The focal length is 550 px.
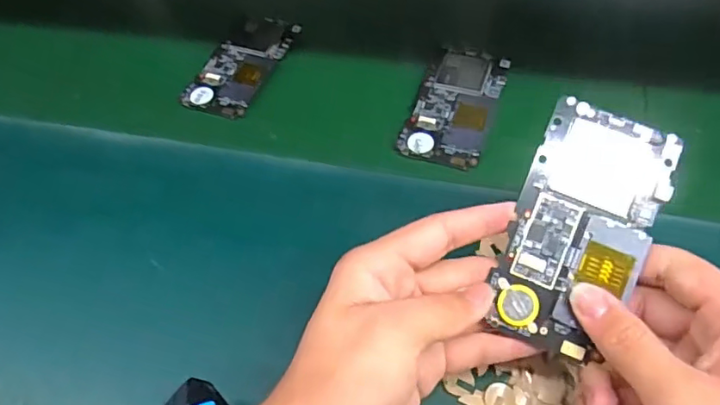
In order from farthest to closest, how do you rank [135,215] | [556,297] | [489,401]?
[135,215], [489,401], [556,297]

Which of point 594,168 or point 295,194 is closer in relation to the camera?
point 594,168

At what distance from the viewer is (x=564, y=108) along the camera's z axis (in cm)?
29.3

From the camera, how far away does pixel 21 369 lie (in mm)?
353

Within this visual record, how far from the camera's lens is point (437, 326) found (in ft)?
0.80

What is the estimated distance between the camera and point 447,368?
0.29 meters

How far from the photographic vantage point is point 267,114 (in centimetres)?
47.0

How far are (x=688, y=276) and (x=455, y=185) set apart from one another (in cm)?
17.7

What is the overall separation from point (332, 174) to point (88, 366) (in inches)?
8.01

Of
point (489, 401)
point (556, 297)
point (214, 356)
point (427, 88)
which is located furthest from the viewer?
point (427, 88)

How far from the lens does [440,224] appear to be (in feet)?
0.90

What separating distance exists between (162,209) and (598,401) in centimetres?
30.5

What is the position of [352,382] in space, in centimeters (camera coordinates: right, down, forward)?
(-0.3, 7.2, 22.1)

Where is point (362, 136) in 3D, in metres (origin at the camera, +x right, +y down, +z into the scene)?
(0.002, -0.053, 0.442)

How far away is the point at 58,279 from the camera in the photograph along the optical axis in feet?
1.26

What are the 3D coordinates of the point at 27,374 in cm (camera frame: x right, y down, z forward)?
(-21.0, 10.9, 35.0)

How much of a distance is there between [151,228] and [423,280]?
8.57 inches

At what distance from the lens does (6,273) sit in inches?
15.55

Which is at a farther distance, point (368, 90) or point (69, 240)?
point (368, 90)

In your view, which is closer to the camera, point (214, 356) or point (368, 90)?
point (214, 356)

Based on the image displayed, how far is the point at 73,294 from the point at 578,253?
325mm

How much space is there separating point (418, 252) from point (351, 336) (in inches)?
2.36

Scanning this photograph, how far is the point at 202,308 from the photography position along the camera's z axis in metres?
0.37
